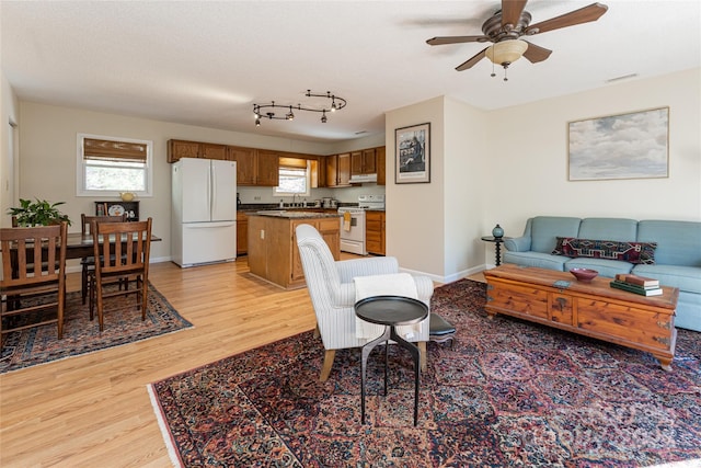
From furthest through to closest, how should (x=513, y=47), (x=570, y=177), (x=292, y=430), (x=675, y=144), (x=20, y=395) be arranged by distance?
1. (x=570, y=177)
2. (x=675, y=144)
3. (x=513, y=47)
4. (x=20, y=395)
5. (x=292, y=430)

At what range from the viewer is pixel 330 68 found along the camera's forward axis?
340 cm

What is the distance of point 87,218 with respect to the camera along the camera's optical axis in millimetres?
3791

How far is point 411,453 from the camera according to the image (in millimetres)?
1457

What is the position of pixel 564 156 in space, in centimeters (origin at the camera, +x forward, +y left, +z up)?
(437, -287, 104)

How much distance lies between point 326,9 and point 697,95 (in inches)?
157

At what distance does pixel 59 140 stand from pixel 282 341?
5052 mm

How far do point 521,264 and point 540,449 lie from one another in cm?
271

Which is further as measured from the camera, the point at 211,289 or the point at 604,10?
the point at 211,289

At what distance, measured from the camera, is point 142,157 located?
5652 millimetres

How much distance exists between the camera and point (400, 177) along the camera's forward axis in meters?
4.87

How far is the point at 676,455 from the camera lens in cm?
144

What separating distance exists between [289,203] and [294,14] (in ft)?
17.9

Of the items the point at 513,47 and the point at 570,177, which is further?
the point at 570,177

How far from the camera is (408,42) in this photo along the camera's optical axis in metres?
2.84

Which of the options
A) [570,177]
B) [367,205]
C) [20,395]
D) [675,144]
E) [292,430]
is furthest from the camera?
[367,205]

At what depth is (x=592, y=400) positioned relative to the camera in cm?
185

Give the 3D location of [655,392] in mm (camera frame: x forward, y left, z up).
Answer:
(1919, -1798, -936)

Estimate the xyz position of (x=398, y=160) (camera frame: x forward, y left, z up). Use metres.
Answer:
(4.87, -0.71, 1.10)

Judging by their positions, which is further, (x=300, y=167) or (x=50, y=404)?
(x=300, y=167)

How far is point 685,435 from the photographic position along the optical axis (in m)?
1.56

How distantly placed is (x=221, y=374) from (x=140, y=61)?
3.12m

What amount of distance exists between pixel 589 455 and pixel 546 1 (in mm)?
2756
